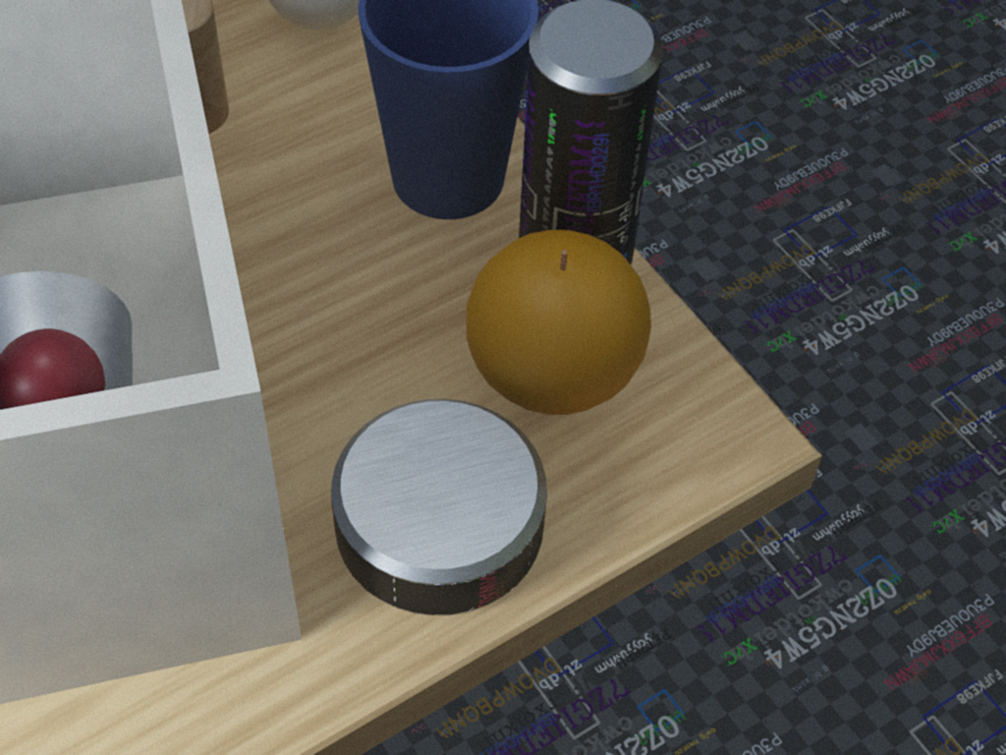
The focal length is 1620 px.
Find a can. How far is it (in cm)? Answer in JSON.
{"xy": [439, 506], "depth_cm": 62.8}
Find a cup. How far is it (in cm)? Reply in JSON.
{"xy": [448, 106], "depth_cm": 68.5}
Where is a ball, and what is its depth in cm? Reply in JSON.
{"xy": [48, 369], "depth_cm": 56.7}
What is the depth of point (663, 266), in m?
1.720
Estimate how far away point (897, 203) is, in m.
1.780
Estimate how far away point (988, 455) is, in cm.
159.3
